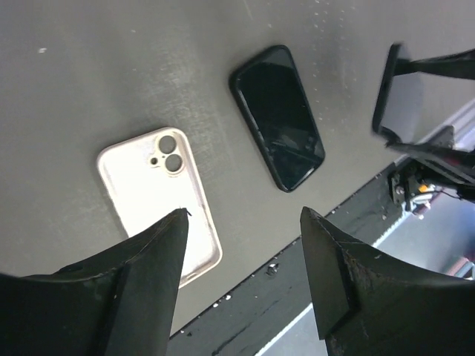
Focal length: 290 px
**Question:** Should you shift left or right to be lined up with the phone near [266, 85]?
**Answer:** Looks like right.

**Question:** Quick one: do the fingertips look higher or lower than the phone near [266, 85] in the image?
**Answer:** The fingertips are lower in the image.

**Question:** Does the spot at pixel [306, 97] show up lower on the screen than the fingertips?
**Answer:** No.

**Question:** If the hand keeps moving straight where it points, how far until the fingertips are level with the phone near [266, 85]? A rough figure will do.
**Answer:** 17 cm ahead.

